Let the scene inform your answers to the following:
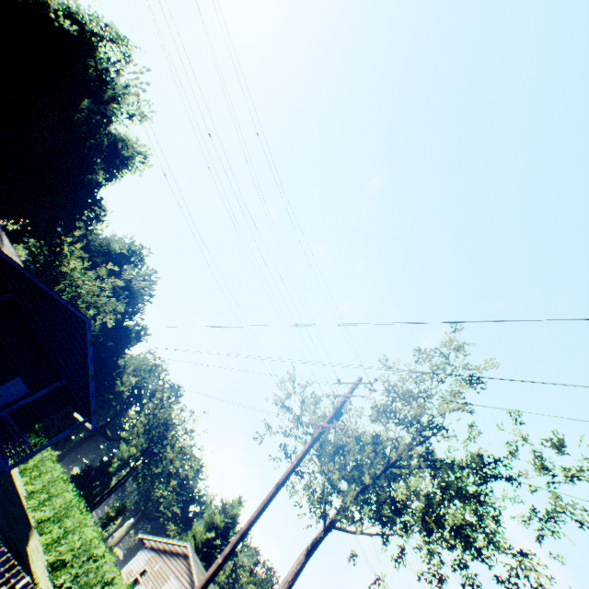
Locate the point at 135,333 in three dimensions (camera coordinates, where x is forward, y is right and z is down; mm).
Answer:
(68812, -37094, 9139)

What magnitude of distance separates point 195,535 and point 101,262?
61335 millimetres

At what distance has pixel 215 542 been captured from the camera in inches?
2368

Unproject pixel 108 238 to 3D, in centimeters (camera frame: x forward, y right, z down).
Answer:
(6931, -4386, -1310)

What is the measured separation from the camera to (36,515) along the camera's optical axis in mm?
19594

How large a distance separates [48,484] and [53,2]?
5334cm

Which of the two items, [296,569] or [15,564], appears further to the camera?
[296,569]

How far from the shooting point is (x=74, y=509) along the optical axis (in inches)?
760

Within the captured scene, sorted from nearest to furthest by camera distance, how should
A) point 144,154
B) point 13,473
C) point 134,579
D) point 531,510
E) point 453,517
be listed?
point 531,510, point 453,517, point 13,473, point 134,579, point 144,154

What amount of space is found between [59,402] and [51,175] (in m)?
36.3

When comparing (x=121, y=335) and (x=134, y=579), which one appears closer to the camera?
(x=134, y=579)

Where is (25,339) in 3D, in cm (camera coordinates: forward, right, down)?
(1830, -1672, 277)

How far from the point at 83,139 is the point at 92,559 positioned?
47885 millimetres

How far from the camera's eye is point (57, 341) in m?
15.5

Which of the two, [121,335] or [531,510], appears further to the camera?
[121,335]

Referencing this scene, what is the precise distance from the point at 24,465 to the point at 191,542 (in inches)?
1818

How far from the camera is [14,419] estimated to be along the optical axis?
57.9ft

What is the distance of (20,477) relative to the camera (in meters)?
25.1

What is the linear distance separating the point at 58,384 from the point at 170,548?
22462 mm

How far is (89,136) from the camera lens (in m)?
39.5

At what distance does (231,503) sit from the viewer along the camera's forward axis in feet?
220

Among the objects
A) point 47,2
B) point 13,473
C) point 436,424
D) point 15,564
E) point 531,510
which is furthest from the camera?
point 47,2

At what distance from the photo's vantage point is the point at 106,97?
43.8 meters
